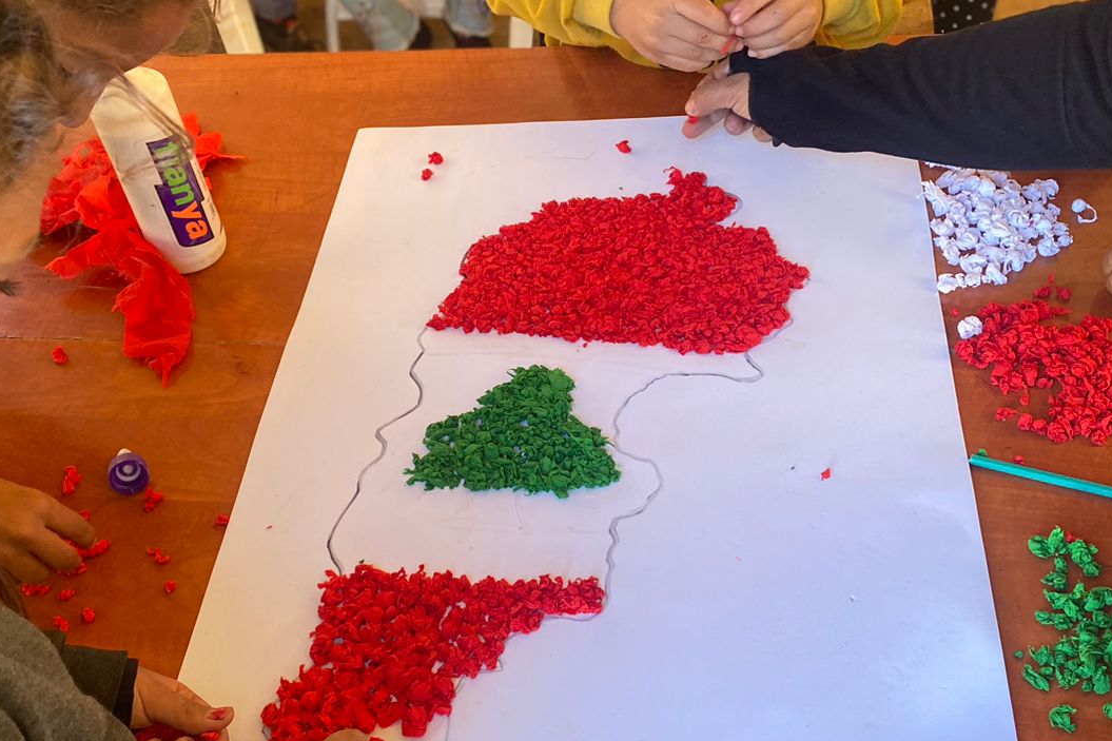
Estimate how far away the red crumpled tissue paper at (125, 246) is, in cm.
99.3
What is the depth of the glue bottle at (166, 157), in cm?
93.8
